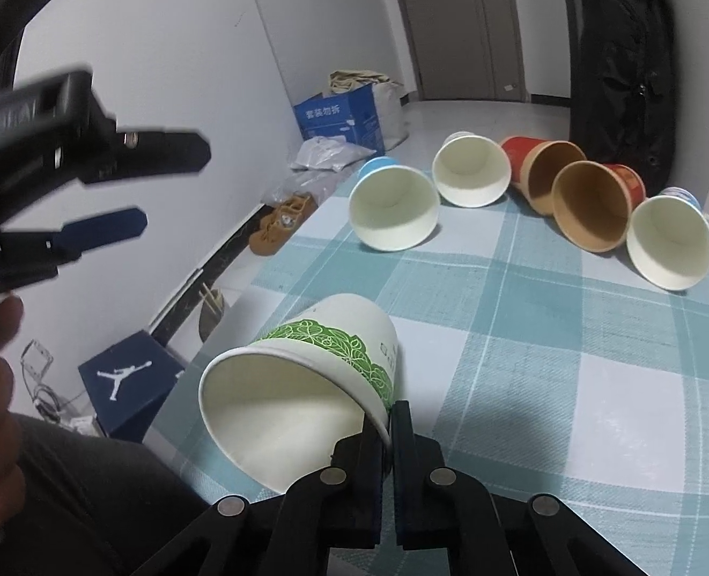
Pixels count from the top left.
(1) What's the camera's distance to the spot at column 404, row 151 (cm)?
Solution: Estimated at 156.0 cm.
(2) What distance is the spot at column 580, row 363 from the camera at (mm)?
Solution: It's 151 mm away.
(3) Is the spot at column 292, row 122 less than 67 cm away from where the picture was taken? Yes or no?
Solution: no
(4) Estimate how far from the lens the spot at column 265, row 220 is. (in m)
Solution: About 1.246 m from the camera.
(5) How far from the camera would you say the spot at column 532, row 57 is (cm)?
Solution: It's 170.8 cm away.
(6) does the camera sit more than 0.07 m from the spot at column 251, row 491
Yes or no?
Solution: yes
